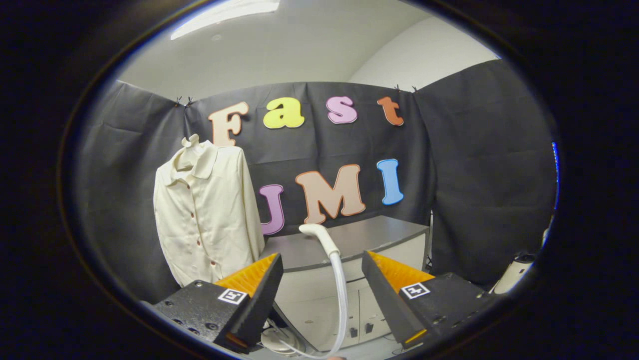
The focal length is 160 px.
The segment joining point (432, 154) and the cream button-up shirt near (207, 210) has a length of 123.2 cm.
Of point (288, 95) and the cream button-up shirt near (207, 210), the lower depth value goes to the cream button-up shirt near (207, 210).
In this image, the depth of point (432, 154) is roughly 88.9 cm.
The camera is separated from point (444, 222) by 80.5 cm.
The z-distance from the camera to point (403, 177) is 92.6 cm.
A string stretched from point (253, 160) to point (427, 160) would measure 106.1 cm.
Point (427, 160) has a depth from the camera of 89.1 cm.
